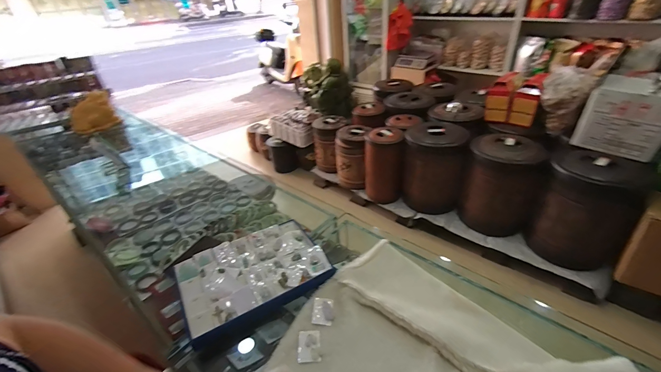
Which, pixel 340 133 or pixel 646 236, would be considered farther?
pixel 340 133

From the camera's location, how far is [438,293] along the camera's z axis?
71.6 cm

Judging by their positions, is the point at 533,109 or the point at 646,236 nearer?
the point at 646,236

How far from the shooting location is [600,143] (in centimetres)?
154.5

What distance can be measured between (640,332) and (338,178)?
189.2 cm

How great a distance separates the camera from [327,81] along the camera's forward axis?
2.68 metres

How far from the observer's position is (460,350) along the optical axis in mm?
579

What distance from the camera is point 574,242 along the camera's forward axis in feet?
5.21

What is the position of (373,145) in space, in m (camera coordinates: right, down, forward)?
(0.295, -0.277, 2.113)

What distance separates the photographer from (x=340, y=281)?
0.75 meters

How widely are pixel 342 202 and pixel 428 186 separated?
0.80 metres

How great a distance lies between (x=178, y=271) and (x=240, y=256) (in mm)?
151

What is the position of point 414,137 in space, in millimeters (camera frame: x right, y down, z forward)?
(548, -318, 2007)

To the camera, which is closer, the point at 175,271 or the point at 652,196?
the point at 175,271

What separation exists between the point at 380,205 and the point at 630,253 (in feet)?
4.43

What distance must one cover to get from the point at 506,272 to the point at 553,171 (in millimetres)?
658

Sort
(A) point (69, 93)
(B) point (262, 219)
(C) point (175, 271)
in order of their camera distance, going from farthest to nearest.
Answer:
1. (A) point (69, 93)
2. (B) point (262, 219)
3. (C) point (175, 271)

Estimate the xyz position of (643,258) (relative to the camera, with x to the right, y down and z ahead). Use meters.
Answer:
(1.376, 0.321, 1.352)

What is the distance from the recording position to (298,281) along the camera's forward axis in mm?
759

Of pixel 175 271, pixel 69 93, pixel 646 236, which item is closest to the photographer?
pixel 175 271

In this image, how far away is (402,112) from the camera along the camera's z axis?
7.561 feet

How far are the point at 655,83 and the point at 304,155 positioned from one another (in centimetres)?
220.6

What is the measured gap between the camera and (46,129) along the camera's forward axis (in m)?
1.97
